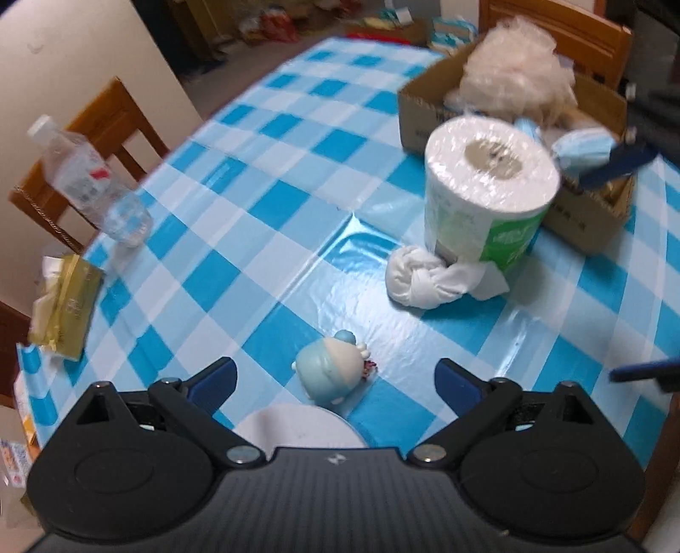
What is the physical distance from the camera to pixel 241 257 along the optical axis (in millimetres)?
315

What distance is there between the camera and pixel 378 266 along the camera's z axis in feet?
0.914

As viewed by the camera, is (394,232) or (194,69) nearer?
(394,232)

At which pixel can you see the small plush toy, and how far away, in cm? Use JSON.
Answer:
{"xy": [327, 379], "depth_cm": 20.7}

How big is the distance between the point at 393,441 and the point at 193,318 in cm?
21.9

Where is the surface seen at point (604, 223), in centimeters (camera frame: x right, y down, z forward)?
(22.3, -5.1, 19.1)

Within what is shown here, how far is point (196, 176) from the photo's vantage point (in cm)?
39.6

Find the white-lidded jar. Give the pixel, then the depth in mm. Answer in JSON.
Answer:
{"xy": [298, 426], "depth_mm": 167}

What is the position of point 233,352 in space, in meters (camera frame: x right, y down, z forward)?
(-0.093, 0.060, 0.272)

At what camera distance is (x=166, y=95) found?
4.780ft

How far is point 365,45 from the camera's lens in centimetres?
49.0

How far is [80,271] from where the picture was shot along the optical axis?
1.032ft

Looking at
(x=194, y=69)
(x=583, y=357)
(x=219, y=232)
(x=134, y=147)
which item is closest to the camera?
(x=583, y=357)

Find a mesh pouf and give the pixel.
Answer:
(510, 72)

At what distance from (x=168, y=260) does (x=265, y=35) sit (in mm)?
3280

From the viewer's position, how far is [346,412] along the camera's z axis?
23.0 centimetres

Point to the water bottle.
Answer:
[85, 179]

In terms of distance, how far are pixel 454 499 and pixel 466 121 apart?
24.4 centimetres

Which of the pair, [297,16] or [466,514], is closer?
[466,514]

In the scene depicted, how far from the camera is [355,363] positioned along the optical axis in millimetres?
215

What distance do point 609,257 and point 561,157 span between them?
113 millimetres

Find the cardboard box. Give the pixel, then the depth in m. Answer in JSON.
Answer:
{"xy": [425, 123], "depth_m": 0.275}

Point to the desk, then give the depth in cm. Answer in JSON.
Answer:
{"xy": [276, 213], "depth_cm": 33.0}
